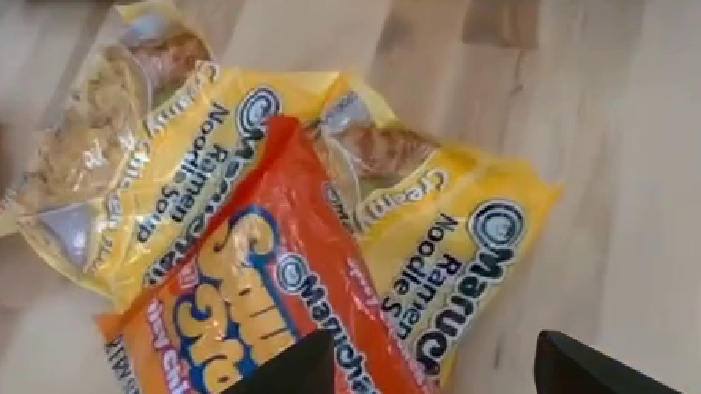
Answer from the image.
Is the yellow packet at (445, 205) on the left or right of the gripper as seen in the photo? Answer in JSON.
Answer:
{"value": "right"}
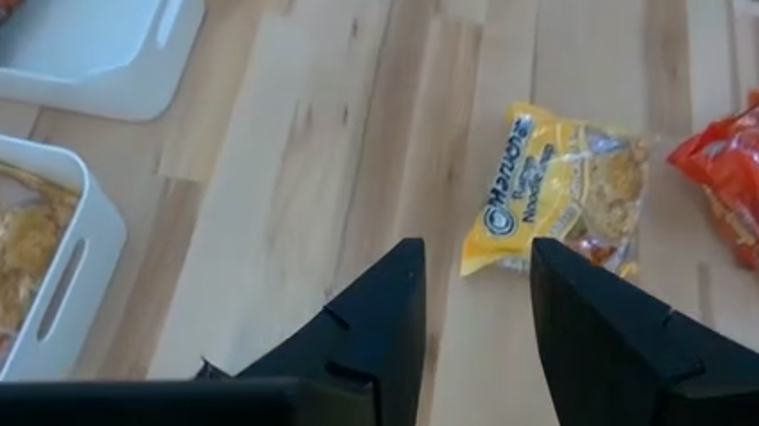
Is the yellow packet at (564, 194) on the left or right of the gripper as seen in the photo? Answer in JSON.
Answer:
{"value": "right"}
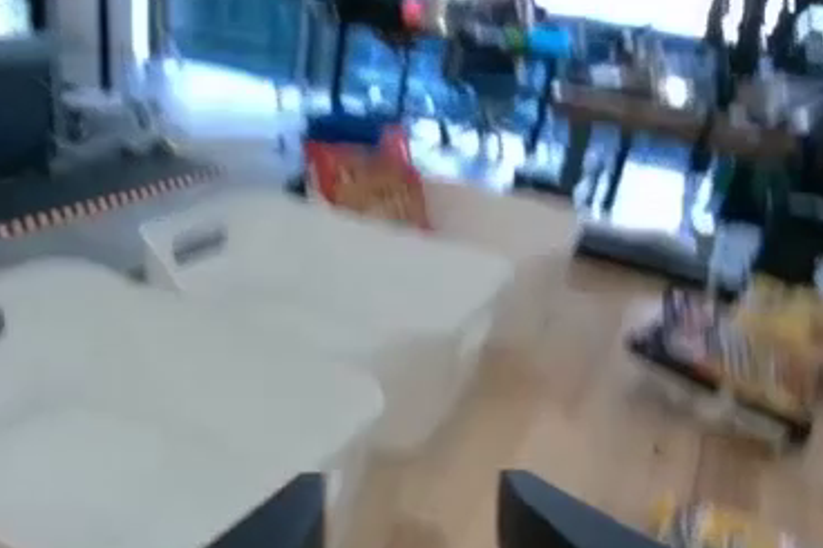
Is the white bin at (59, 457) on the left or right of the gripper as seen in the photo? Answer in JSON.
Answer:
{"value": "left"}
